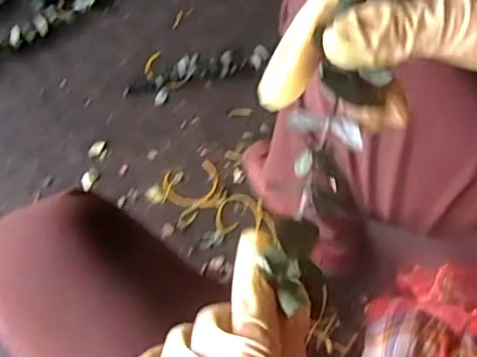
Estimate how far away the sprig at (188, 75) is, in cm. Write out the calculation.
Edge pixels: (124, 95), (266, 48)
True size ≈ 23.7 cm
Apparent size = √((266 − 124)² + (95 − 48)²) = 150 px
Focal length ≈ 560 px
Distance = focal length × true size / apparent size = 560 × 23.7 / 150 = 88.5 cm
